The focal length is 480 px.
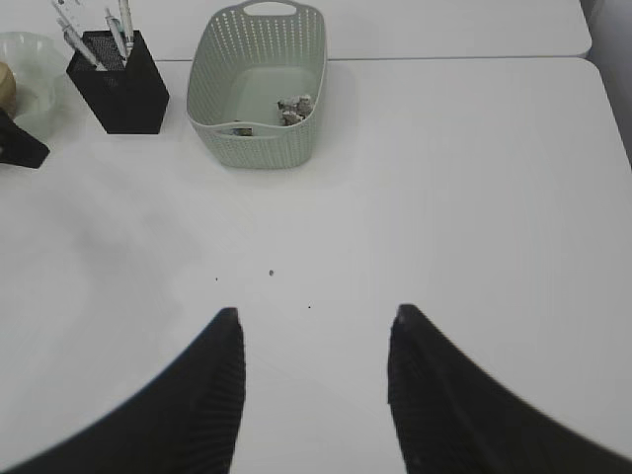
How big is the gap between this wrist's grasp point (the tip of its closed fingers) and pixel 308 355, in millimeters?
379

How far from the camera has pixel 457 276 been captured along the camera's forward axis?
513 millimetres

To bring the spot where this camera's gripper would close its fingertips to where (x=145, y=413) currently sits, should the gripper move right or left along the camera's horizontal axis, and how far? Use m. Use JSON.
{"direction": "left", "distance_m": 0.025}

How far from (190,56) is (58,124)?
0.677ft

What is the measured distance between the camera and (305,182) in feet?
1.937

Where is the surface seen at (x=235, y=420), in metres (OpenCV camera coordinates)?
(-0.018, 0.045, 0.108)

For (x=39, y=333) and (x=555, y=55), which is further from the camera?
(x=555, y=55)

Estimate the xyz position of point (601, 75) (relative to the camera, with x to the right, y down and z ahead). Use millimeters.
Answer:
(428, -215, 737)

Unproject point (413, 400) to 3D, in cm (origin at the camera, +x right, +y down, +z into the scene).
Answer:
(1.9, 3.6, 9.6)

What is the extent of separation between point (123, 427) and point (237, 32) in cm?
63.9

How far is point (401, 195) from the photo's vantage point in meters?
0.570

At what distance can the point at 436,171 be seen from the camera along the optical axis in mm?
583

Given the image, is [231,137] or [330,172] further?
[330,172]

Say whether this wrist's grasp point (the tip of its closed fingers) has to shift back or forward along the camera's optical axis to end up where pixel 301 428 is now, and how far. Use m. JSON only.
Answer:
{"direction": "forward", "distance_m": 0.329}

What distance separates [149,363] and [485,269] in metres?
0.360

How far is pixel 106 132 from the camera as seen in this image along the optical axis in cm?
65.7

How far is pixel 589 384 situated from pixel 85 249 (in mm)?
545

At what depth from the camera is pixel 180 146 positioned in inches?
25.02

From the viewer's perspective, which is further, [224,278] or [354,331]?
[224,278]

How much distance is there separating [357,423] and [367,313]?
10.5 cm

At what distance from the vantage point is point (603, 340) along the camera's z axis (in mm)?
470

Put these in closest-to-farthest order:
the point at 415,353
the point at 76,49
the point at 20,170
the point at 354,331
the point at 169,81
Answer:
1. the point at 415,353
2. the point at 354,331
3. the point at 76,49
4. the point at 20,170
5. the point at 169,81

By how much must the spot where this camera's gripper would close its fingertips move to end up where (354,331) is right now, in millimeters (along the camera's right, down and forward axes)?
(38, 90, 371)

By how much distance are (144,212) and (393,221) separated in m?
0.297

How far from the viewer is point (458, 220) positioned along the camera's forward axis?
547 mm

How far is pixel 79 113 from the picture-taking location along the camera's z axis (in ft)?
2.226

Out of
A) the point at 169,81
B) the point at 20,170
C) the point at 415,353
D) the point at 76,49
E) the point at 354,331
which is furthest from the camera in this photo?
the point at 169,81
